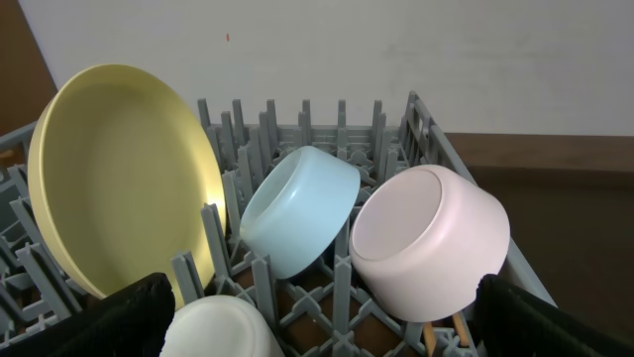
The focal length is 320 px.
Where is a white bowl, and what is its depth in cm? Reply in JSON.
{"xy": [430, 238], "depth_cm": 19.3}
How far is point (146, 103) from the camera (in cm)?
26.5
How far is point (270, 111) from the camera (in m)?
0.497
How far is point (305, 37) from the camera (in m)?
0.539
